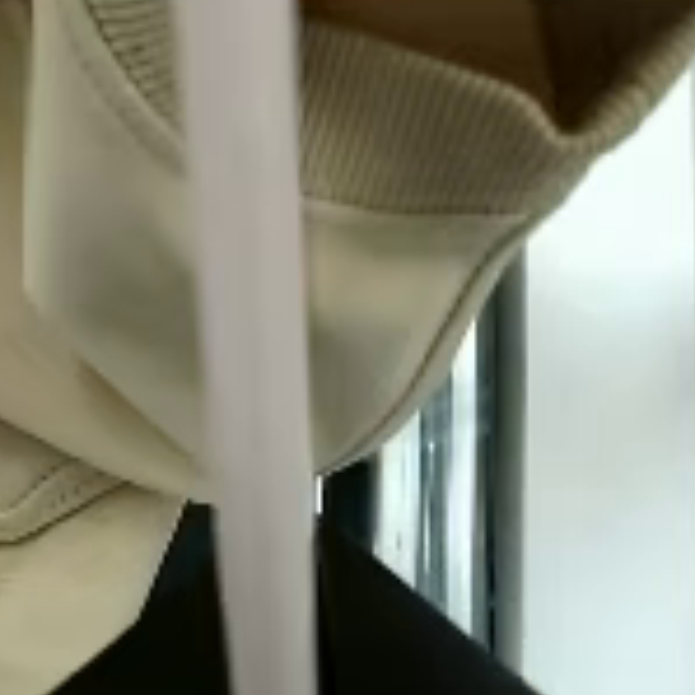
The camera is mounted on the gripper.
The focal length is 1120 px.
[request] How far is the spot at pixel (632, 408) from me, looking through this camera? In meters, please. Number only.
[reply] 0.33
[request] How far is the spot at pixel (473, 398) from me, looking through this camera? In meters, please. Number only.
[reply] 0.31
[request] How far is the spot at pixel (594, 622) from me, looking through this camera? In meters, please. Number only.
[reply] 0.31
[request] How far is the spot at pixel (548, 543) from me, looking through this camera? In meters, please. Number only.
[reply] 0.31
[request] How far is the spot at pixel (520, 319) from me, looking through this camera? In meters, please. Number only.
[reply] 0.32
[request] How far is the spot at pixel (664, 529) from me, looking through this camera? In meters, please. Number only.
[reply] 0.32
